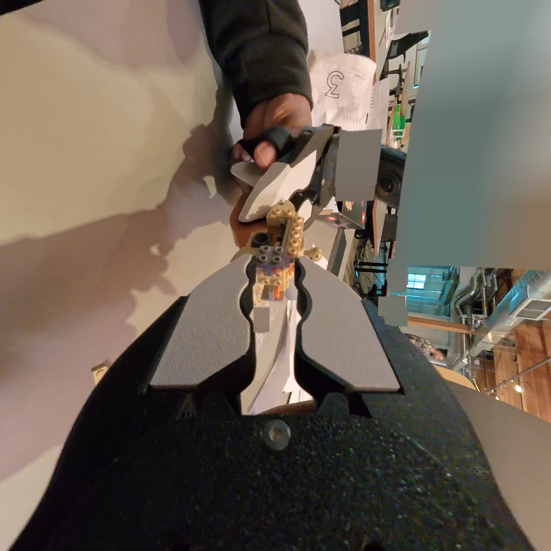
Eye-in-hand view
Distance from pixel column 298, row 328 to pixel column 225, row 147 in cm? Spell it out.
twenty-six centimetres

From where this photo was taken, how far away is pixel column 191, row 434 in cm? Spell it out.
five centimetres

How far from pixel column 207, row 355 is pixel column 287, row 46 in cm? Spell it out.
thirty centimetres

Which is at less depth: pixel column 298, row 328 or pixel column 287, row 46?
pixel column 298, row 328

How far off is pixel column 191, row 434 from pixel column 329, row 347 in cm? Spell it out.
four centimetres

